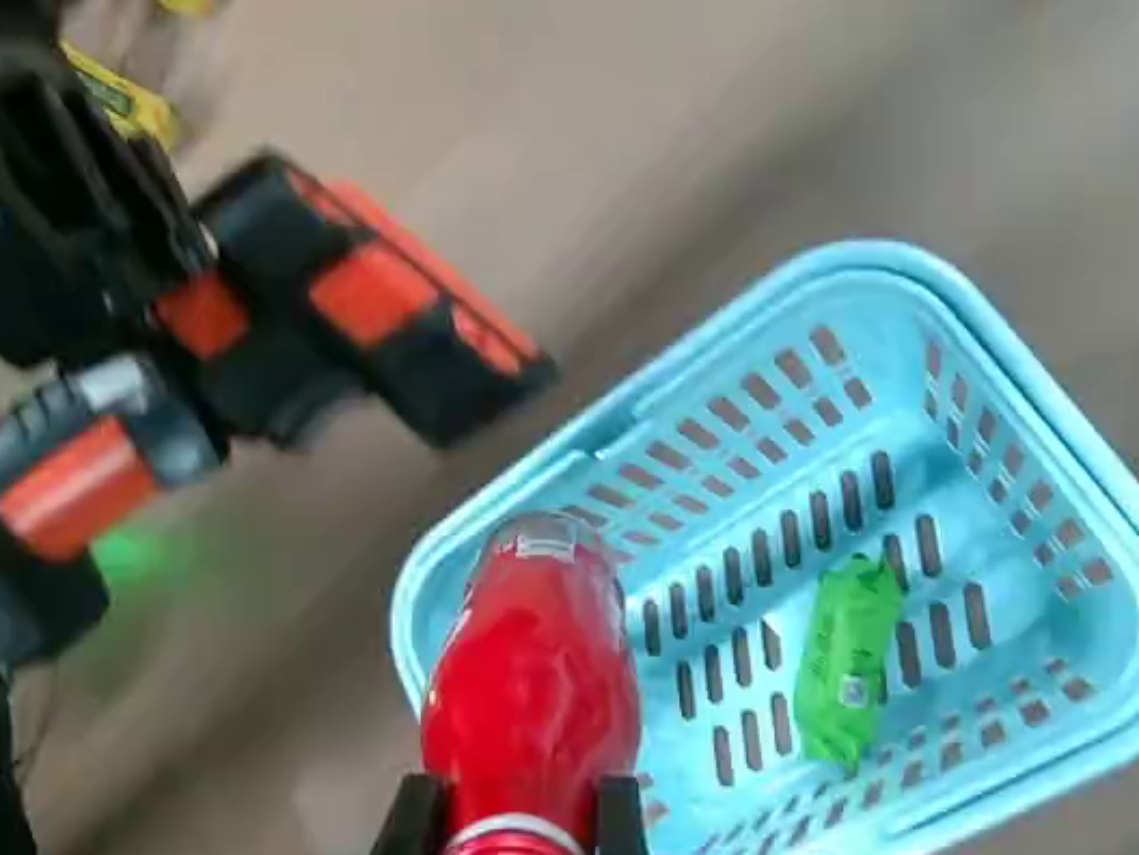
Let me know the length of the green snack. I need it in cm.
Roughly 11.7 cm.
Grasp planning: width of the green snack? I need it in cm.
Roughly 4.3 cm.
